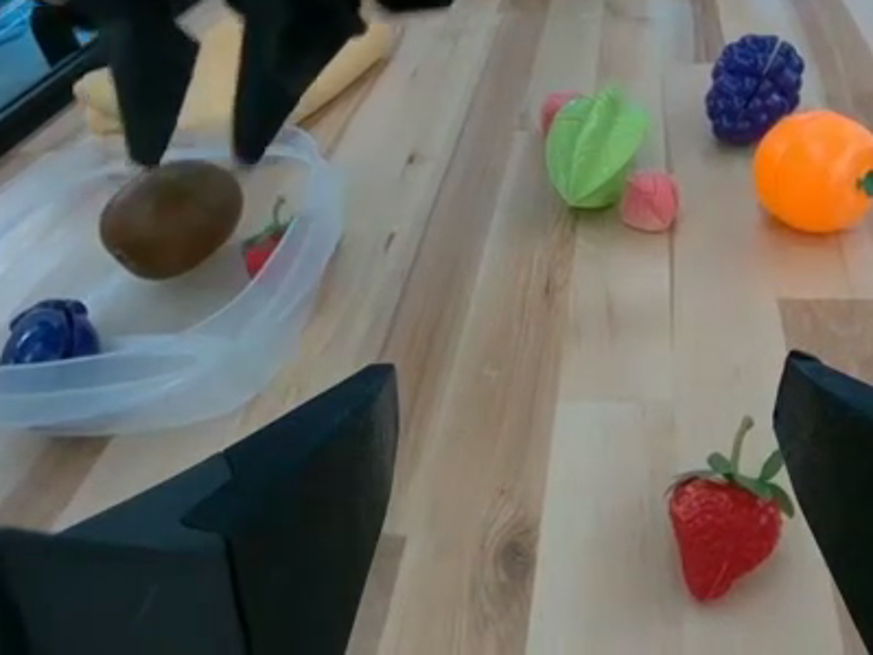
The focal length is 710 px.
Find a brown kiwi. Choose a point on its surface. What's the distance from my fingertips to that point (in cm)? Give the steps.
Where the fingertips would meet: at (582, 392), depth ~ 11.0 cm
Brown kiwi: at (171, 215), depth ~ 31.7 cm
Forward = object depth - fingertip depth = 31.7 - 11.0 = 20.7 cm
Right of the fingertips ~ -16.5 cm
Down from the fingertips ~ -4.3 cm
Distance = sqrt(forward**2 + right**2 + down**2) = sqrt(20.7**2 + (-16.5)**2 + (-4.3)**2) = 26.8 cm
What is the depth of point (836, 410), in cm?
8.8
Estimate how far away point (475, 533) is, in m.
0.231
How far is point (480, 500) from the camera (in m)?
0.240
